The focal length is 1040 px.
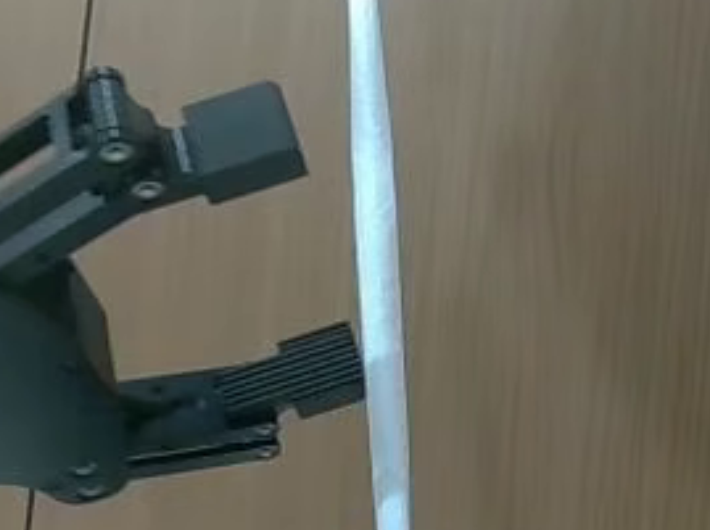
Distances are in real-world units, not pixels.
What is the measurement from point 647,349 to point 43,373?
0.27 meters

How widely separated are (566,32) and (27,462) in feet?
1.03

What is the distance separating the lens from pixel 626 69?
0.44 metres

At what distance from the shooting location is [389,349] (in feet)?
0.64

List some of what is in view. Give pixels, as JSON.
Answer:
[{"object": "straw", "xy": [381, 235]}]

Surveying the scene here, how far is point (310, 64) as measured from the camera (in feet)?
1.76

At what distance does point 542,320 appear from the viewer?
1.463 feet

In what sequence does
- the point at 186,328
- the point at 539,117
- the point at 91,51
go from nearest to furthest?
the point at 539,117
the point at 186,328
the point at 91,51

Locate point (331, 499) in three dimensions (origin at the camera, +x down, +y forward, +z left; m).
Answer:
(0.115, 0.500, 0.012)

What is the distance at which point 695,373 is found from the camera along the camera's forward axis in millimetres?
405

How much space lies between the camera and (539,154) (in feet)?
1.50

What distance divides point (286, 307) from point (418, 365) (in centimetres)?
8.5

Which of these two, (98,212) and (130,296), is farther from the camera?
(130,296)

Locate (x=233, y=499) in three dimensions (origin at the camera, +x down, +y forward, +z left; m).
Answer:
(0.124, 0.537, 0.064)

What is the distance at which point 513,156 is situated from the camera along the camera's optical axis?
46.3 centimetres

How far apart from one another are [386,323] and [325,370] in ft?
0.12

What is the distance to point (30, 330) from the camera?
20.5 cm

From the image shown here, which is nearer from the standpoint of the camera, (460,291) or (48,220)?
(48,220)
